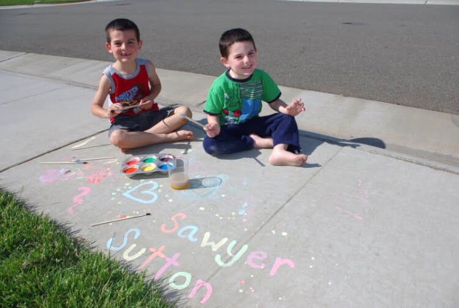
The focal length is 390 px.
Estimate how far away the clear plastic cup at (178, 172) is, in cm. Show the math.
Opposite edges: (176, 157), (179, 190)
Real size: about 22.0 cm
Apparent size = sqrt((179 - 176)^2 + (190 - 157)^2) = 33 px
Depth = focal length * real size / apparent size = 390 * 22.0 / 33 = 260.0 cm
